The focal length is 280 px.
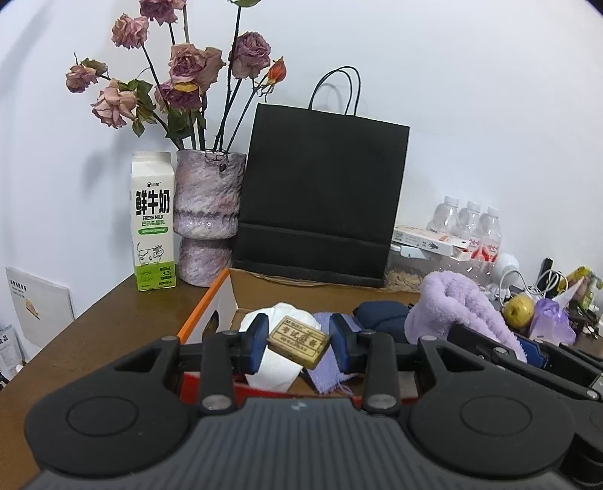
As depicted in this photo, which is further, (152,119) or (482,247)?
(482,247)

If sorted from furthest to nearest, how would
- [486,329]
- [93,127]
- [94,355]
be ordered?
1. [93,127]
2. [94,355]
3. [486,329]

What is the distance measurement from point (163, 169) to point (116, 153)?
10.11 inches

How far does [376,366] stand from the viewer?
7.6cm

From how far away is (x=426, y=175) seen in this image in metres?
0.539

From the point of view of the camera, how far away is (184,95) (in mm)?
321

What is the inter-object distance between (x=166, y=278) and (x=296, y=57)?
49.6 cm

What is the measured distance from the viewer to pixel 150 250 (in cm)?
42.4

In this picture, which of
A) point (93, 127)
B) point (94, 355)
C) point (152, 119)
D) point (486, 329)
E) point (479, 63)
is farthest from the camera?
point (93, 127)

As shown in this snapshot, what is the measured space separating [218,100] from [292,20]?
0.238m

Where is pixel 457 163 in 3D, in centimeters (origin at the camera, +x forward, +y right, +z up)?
(52.7, 34.6, 19.3)

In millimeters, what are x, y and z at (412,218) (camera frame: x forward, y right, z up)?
(568, 243, 70)

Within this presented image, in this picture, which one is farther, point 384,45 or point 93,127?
point 93,127

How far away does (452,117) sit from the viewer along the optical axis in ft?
1.630

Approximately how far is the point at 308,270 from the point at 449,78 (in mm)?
520

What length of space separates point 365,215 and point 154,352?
40.8cm

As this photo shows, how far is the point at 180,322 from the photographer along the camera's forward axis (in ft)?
1.226

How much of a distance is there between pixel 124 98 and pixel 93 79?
0.153 metres

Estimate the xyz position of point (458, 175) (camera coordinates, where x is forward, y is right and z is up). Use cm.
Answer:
(53.5, 35.1, 16.7)

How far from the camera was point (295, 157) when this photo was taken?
1.410ft

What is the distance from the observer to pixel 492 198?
545 millimetres

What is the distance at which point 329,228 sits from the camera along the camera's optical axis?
45.9cm

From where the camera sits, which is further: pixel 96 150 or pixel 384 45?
pixel 96 150
